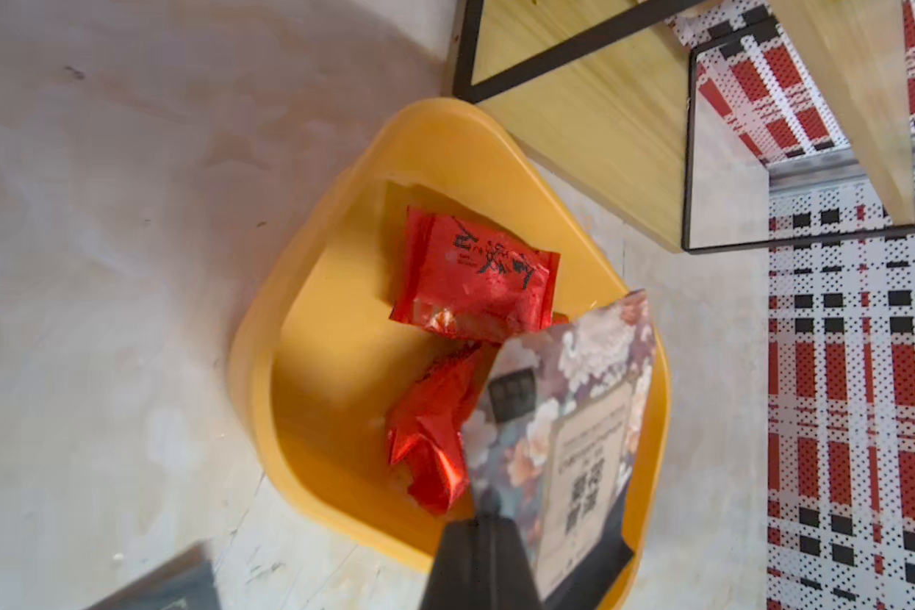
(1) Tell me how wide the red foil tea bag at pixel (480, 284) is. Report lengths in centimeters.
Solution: 5.5cm
